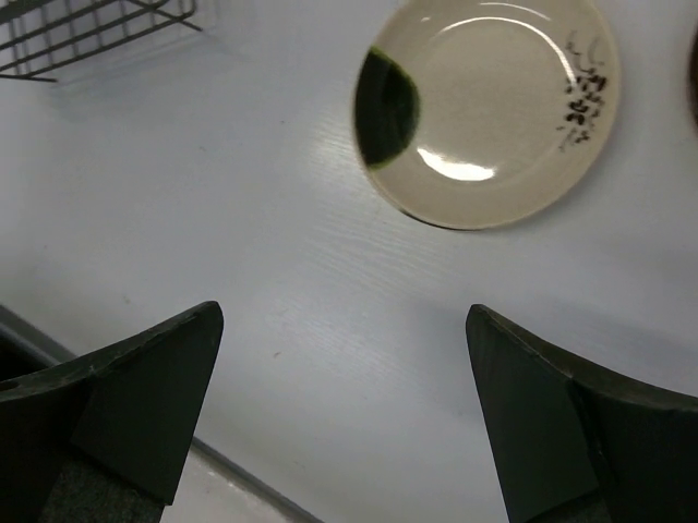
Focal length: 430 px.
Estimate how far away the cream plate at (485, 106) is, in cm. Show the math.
True span ≈ 15.4 cm
Edge pixels: (354, 114), (614, 114)
Apparent span = 614 - 354 = 260 px
Depth = focal length · true span / apparent span = 430 · 15.4 / 260 = 25.5 cm
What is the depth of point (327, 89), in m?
0.308
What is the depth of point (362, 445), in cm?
31.8
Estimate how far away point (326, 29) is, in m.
0.305
